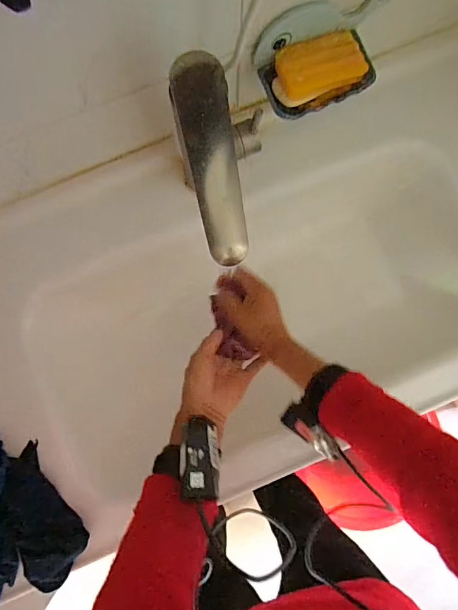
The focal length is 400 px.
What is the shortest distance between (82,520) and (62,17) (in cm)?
54.6

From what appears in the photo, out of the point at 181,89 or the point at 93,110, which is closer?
the point at 181,89

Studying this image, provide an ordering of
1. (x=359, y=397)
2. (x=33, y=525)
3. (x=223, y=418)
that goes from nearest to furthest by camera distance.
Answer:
1. (x=359, y=397)
2. (x=223, y=418)
3. (x=33, y=525)

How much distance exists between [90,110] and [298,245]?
0.37 metres

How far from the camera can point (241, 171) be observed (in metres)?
0.63

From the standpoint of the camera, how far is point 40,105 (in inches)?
16.42

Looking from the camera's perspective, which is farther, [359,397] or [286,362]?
[286,362]

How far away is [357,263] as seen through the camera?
65.1 centimetres

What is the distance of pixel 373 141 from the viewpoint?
0.62m

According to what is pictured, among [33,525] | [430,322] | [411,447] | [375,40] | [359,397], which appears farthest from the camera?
[375,40]

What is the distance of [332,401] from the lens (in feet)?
1.34

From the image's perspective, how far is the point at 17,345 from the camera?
54.8 cm

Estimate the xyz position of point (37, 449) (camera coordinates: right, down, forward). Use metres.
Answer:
(-0.250, 0.189, 0.523)

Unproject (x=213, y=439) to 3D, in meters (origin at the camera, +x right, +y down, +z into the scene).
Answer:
(-0.014, 0.123, 0.367)

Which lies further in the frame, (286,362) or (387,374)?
(387,374)

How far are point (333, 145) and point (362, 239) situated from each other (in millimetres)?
155

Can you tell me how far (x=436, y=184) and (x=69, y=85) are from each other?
507 mm

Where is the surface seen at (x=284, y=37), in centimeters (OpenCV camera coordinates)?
(6.0, -29.2, 43.7)

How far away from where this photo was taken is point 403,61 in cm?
56.6

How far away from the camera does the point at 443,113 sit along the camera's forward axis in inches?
22.47

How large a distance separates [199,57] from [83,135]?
7.83 inches

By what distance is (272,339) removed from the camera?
0.48 metres

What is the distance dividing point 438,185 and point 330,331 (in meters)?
0.27
